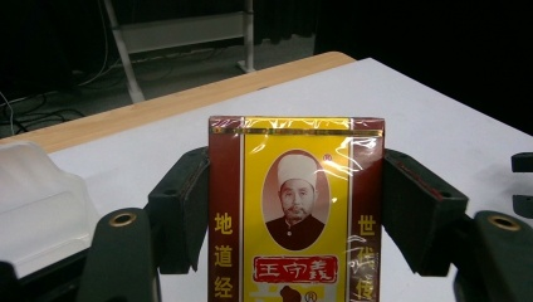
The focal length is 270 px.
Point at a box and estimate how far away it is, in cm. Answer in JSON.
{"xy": [294, 233], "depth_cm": 8.3}
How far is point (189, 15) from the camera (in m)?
1.504
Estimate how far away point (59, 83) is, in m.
1.282
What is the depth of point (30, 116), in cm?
135.5
